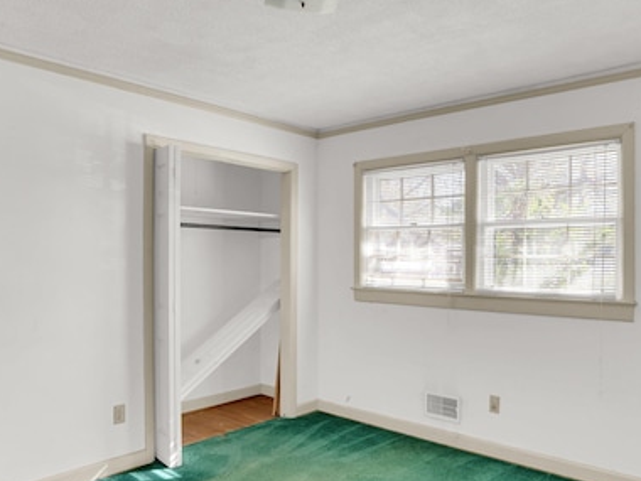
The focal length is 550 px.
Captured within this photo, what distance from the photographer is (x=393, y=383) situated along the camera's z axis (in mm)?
4334

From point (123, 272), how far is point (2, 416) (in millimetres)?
1044

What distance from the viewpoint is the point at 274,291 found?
17.4ft

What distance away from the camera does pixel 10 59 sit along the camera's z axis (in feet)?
10.4

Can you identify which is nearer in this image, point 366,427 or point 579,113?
point 579,113

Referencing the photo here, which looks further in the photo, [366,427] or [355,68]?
[366,427]

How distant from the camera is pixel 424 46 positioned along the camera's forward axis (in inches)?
118

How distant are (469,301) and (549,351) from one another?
25.7 inches

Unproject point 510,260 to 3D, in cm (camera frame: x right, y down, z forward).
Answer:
(132, 14, 373)

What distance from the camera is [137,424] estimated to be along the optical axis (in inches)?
144

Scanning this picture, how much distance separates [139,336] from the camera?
12.1 feet

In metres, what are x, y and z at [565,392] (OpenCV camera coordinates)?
(1.57, 0.97, 3.39)

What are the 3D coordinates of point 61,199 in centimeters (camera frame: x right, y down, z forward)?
(-151, -23, 335)

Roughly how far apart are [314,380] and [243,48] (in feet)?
9.70

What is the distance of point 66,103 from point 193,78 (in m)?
0.76

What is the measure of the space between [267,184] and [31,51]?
9.22ft

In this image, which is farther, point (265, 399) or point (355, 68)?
point (265, 399)

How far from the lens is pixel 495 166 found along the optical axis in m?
3.87

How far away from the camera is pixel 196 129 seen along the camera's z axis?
409 centimetres

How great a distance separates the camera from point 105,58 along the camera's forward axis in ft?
10.8

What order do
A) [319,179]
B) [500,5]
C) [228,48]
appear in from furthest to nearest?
[319,179] → [228,48] → [500,5]

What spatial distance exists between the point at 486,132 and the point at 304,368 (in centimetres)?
250

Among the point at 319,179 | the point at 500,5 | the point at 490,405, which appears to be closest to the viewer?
the point at 500,5
